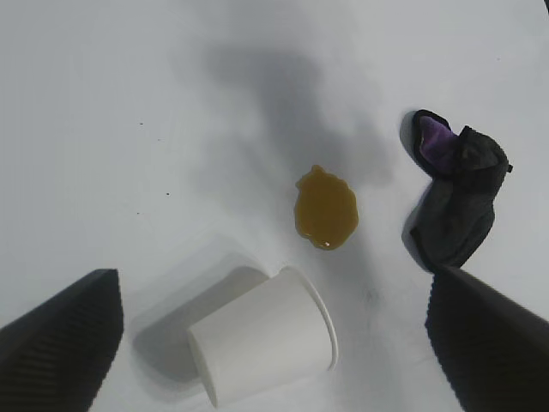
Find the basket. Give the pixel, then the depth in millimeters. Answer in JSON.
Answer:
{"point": null, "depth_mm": null}
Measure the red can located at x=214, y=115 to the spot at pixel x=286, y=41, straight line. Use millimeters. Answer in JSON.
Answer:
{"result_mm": null}
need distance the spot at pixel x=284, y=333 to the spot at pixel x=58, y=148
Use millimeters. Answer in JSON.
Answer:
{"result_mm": 185}
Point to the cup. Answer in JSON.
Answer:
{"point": [262, 336]}
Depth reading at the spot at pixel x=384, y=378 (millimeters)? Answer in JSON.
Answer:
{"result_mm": 369}
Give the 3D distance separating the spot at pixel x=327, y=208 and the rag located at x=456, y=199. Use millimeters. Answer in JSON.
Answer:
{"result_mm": 138}
